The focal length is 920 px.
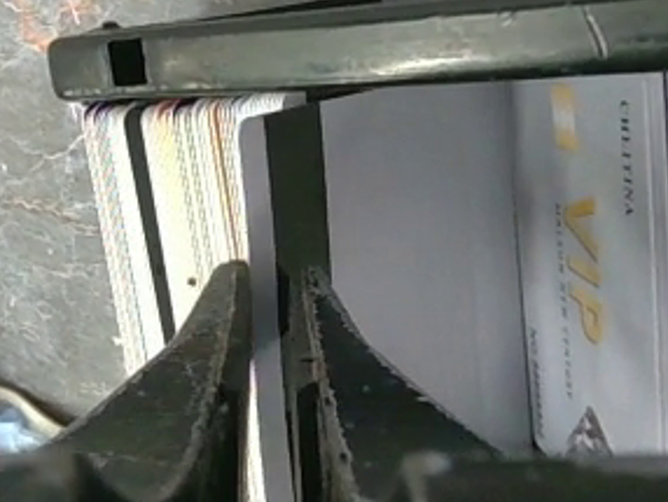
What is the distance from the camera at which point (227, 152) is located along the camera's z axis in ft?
0.516

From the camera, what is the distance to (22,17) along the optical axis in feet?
0.814

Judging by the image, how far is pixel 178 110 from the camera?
0.162m

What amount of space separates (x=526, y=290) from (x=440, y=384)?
0.095 feet

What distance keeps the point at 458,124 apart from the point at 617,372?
5.3 cm

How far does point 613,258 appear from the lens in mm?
153

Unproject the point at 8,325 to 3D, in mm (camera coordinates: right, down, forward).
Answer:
(-105, 24, 292)

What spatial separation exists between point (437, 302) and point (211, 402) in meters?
0.092

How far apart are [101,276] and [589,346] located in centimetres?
14.8

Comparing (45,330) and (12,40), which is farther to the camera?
(45,330)

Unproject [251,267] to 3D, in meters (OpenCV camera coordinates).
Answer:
(-0.013, 0.002, 0.143)

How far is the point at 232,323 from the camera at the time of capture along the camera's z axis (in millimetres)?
116

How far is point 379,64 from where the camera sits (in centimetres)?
11.3

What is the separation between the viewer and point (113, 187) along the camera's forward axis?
0.174 metres

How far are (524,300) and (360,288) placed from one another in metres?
0.051

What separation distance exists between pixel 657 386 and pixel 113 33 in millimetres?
99

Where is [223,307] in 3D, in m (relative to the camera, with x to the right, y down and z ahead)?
(-0.015, 0.007, 0.123)

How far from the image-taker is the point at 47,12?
243mm

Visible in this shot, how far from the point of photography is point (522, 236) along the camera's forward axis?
0.191 meters
